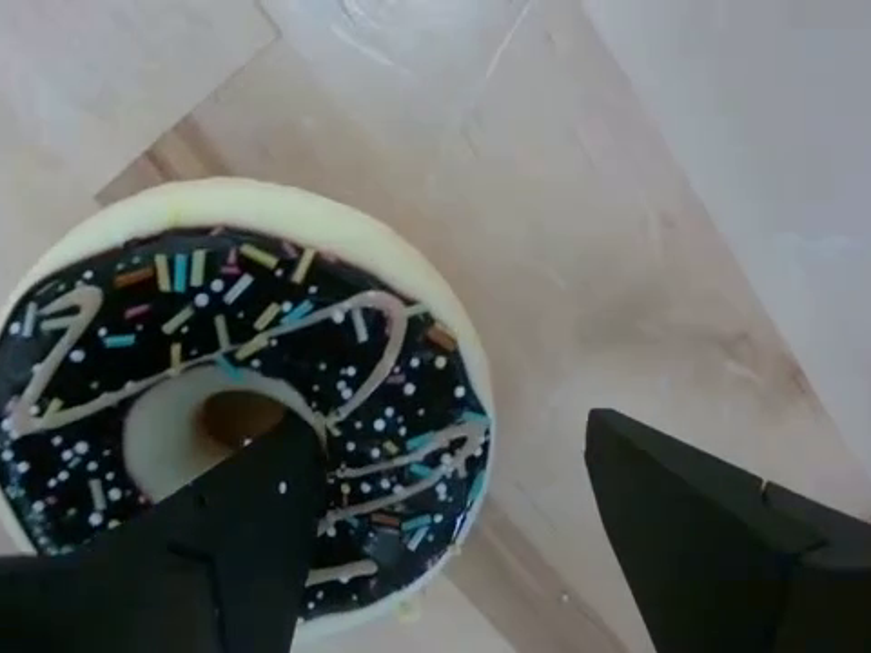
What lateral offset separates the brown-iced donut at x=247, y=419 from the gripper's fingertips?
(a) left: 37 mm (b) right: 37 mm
(a) left: 37 mm

